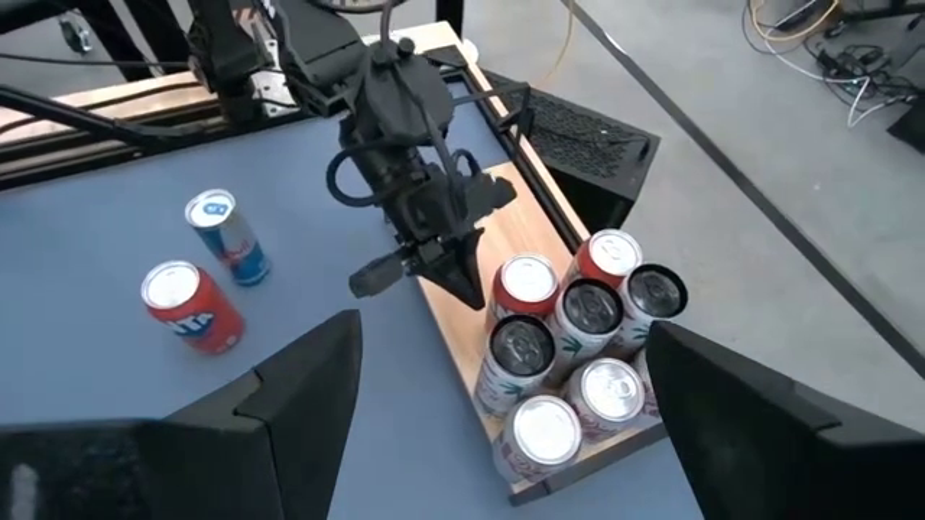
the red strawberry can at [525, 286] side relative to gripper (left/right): right
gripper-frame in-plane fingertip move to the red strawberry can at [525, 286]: right 43 mm, then down 114 mm
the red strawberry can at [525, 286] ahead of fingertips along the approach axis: 296 mm
